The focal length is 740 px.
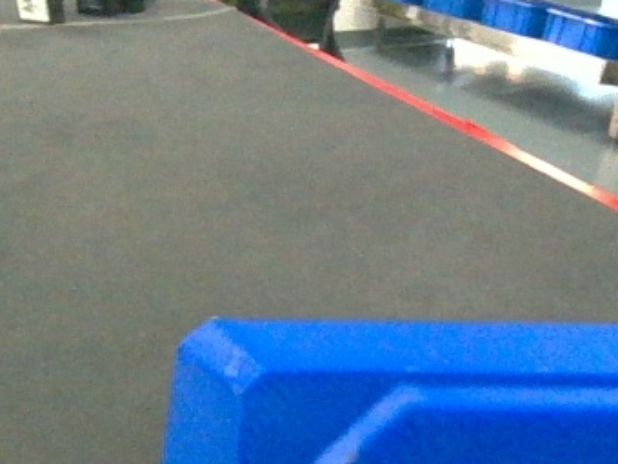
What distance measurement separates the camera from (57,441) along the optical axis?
15.69 inches

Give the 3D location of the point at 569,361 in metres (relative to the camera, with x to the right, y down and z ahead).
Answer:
(0.025, 0.012, 0.068)

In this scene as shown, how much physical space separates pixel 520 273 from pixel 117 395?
1.066 feet

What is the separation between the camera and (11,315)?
0.513 metres

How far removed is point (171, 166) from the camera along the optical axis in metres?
0.772

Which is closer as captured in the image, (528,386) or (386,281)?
(528,386)

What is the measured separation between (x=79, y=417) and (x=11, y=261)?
20.9 centimetres

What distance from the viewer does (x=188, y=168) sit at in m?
0.774

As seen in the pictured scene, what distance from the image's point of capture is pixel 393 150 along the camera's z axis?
2.763 feet

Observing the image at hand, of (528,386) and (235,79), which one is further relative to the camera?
(235,79)

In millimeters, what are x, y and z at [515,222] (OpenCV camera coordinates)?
(191, -8, 672)

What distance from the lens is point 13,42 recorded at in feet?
3.974

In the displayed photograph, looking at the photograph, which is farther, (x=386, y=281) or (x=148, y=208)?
(x=148, y=208)

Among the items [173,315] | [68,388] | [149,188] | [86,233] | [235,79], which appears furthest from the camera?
[235,79]

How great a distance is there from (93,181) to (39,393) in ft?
1.100

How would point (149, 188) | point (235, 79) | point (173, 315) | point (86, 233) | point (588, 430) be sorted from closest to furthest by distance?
point (588, 430), point (173, 315), point (86, 233), point (149, 188), point (235, 79)

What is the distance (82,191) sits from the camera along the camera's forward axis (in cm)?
71.0

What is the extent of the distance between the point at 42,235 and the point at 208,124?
321mm

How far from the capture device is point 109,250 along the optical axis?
0.602 m

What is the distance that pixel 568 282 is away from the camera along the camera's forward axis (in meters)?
0.571

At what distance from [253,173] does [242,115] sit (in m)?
0.190

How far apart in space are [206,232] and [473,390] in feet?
1.932

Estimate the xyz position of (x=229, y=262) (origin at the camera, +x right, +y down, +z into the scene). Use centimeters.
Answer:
(-6.1, 2.5, 58.6)
